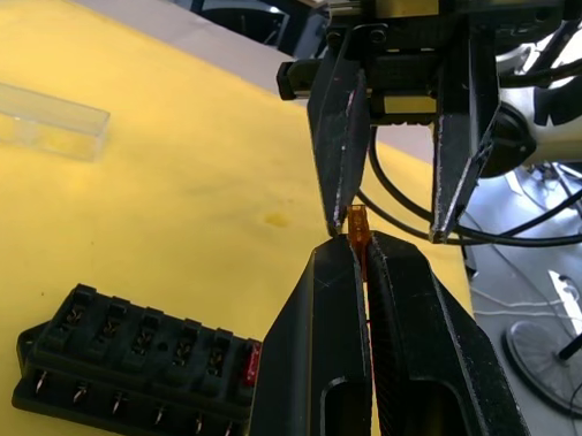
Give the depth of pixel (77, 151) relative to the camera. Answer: ~0.312 metres
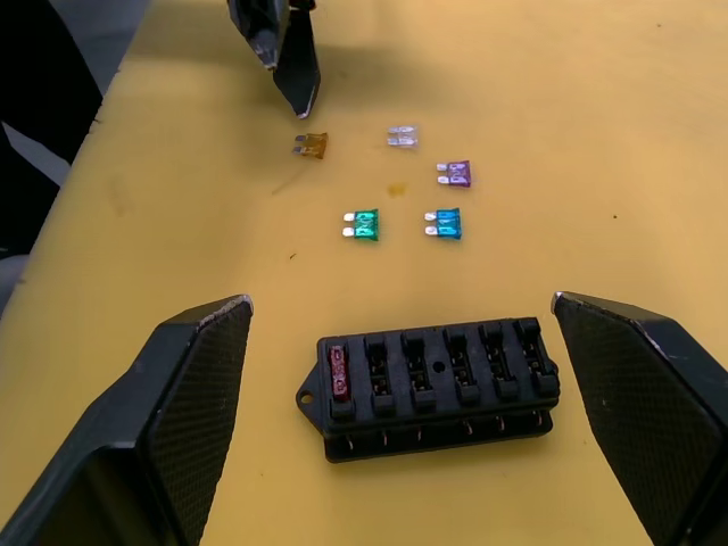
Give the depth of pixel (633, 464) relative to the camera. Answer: ~0.075 metres
